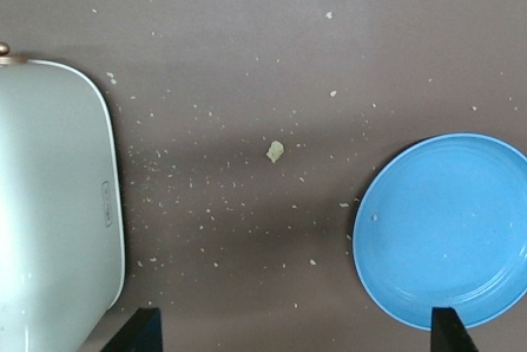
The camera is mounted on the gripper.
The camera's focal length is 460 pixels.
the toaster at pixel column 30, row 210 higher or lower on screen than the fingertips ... higher
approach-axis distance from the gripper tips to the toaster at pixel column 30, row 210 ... 10.0 centimeters
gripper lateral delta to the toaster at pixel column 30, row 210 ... left 16.3 centimeters
